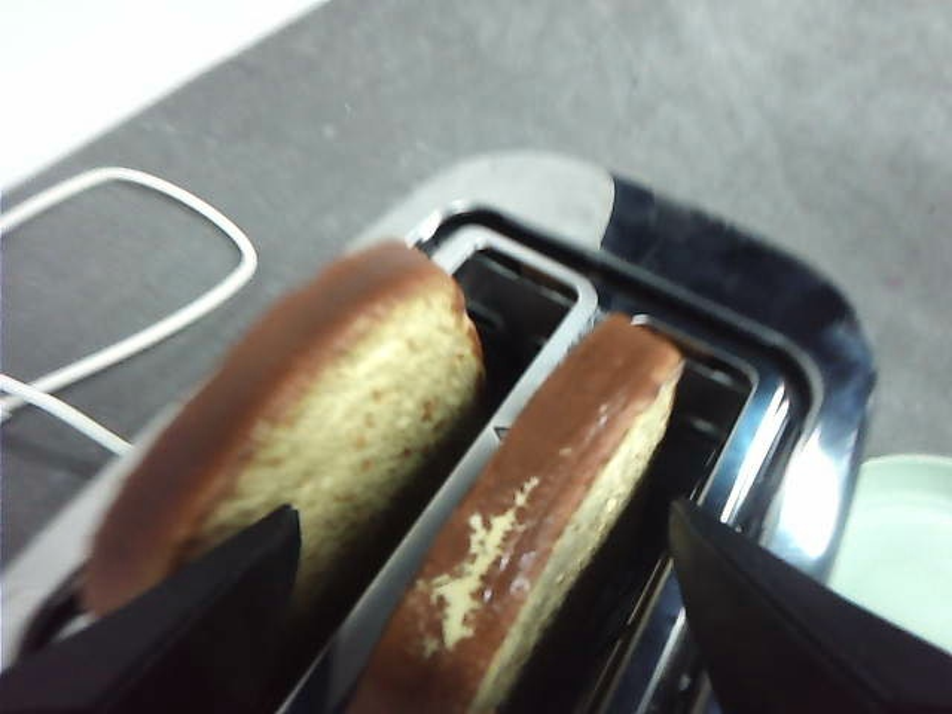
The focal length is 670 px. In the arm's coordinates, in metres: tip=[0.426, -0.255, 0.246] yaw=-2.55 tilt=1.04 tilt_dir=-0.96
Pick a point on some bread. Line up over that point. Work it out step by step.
Bread: at (545, 512)
Going straight down, the gripper lands at: (492, 519)
Gap right in the image ≈ 0.010 m
Gap up in the image ≈ -0.002 m
Image right, in the arm's axes = (cos(yaw), sin(yaw)) = (cos(-2.55), sin(-2.55)) = (-0.830, -0.558)
Image up, in the arm's axes = (-sin(yaw), cos(yaw)) = (0.558, -0.830)
Move = gap right × image right + gap up × image up = 0.010 × (-0.830, -0.558) + (-0.002) × (0.558, -0.830) = (-0.009, -0.004) m
Goal = tip + move = (0.426, -0.255) + (-0.009, -0.004) = (0.417, -0.259) m
Distance to move = √((-0.009)² + (-0.004)²) = 0.010 m
Already lined up (within 0.02 m)? 0.010 < 0.02, so yes
